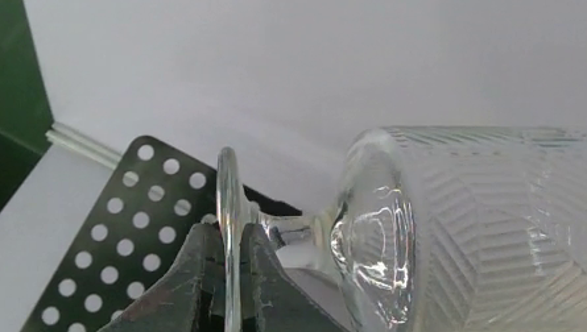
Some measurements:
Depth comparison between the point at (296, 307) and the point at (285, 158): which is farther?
That would be the point at (285, 158).

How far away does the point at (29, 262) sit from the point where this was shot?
Close to 100 centimetres.

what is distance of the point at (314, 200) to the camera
About 93 centimetres from the camera.

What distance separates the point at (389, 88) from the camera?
About 63 centimetres from the camera.

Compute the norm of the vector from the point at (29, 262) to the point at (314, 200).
About 53 centimetres apart.

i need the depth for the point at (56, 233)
About 103 centimetres from the camera.

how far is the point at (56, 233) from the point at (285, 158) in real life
~49 centimetres

